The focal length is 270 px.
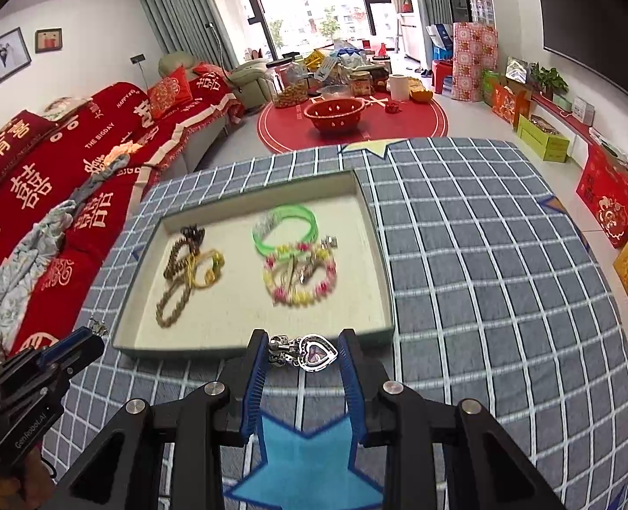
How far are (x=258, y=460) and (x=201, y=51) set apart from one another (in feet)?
11.720

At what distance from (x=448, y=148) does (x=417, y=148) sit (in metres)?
0.056

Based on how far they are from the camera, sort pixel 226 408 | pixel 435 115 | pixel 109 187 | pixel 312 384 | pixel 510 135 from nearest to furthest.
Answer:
pixel 226 408 → pixel 312 384 → pixel 435 115 → pixel 109 187 → pixel 510 135

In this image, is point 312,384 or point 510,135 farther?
point 510,135

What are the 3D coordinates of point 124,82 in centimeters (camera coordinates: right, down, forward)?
(-155.8, -150.0, 147.7)

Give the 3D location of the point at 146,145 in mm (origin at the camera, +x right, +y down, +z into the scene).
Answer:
(-908, -622, 1175)

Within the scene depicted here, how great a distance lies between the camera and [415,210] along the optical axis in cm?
30.1

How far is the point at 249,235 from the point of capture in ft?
1.063

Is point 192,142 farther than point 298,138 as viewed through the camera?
Yes

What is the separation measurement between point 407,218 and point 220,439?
0.288 meters

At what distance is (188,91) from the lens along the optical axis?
1.635 metres

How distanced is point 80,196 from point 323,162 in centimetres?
125.8

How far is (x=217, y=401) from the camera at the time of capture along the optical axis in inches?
2.59

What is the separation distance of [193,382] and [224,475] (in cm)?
9.5

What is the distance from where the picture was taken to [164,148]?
115.8cm

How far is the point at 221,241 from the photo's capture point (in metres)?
0.329

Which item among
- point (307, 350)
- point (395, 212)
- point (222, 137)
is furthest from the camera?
point (222, 137)

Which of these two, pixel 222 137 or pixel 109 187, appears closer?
pixel 109 187

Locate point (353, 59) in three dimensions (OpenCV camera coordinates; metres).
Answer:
(0.192, -0.904, 0.983)

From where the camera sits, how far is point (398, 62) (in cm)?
315.5

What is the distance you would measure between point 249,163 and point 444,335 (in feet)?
1.381

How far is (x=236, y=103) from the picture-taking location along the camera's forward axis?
195.0 cm

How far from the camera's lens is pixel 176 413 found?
0.203ft
